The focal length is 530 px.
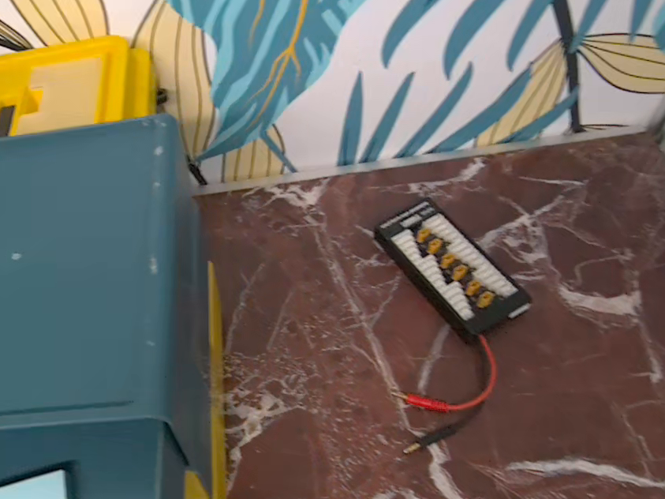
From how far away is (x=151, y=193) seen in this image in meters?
0.310

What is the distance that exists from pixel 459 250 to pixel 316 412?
8.09 inches

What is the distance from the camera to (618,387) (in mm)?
496

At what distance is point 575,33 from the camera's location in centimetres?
61.5

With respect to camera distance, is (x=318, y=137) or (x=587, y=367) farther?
(x=318, y=137)

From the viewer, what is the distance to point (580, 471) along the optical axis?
0.453 m

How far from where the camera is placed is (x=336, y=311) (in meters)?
0.531

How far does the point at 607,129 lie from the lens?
705mm

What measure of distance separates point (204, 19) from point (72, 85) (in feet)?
0.474

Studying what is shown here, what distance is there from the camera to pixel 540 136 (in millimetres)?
697

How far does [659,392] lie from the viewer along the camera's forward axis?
495 millimetres

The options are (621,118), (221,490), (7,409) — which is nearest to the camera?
(7,409)

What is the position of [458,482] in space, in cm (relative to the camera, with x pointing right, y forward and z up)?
(9.5, 44.1, -17.5)

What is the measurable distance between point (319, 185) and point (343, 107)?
82mm

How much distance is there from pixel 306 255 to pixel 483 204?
0.195m

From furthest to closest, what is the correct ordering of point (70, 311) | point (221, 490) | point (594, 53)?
point (594, 53)
point (221, 490)
point (70, 311)

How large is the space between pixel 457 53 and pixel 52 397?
515 millimetres

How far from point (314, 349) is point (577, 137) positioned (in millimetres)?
397

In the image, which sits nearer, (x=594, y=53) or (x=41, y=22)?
(x=41, y=22)

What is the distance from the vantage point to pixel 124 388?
23.4cm

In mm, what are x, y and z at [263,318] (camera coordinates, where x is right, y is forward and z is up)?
(-73, 523, -65)

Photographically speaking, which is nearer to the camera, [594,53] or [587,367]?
[587,367]

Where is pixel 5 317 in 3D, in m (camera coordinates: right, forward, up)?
(-0.177, 0.255, -0.034)
